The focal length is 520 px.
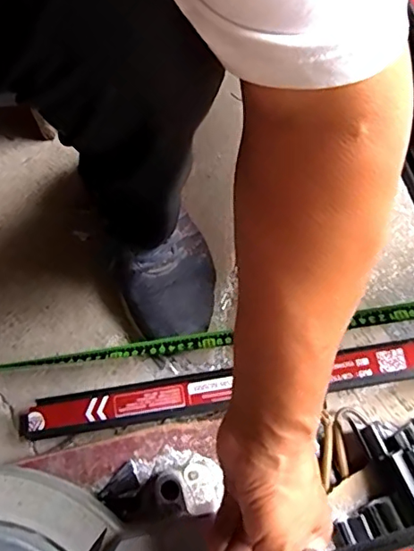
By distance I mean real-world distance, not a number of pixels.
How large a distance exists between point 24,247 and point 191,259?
0.22 m

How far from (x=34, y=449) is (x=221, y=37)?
501 mm

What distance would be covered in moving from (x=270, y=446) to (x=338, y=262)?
0.465 feet

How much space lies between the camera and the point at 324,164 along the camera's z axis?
0.26m

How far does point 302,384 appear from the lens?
0.34m

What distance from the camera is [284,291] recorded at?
1.003 ft

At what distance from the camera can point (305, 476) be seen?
36.2 centimetres

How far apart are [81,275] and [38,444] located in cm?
19.2

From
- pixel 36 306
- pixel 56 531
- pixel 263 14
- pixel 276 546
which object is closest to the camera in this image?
pixel 263 14

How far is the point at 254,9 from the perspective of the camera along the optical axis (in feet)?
0.57

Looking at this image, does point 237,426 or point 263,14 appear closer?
point 263,14

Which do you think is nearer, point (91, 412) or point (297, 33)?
point (297, 33)

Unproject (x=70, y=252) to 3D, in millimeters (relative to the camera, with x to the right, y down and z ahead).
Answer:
(-169, -30, 637)

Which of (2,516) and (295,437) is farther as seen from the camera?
(2,516)

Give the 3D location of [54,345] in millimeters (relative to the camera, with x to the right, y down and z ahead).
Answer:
(-175, 79, 601)

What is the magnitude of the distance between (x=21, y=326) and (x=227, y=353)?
0.24m

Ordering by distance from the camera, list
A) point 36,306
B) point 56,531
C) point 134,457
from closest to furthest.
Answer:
point 56,531 → point 134,457 → point 36,306

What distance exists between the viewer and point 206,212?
65.3 centimetres

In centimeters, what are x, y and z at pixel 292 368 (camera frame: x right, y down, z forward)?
(5.2, 5.6, 33.0)

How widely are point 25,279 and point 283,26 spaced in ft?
1.70

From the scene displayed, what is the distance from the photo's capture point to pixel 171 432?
0.54 metres

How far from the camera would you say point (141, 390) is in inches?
21.78

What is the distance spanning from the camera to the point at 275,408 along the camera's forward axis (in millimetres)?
347
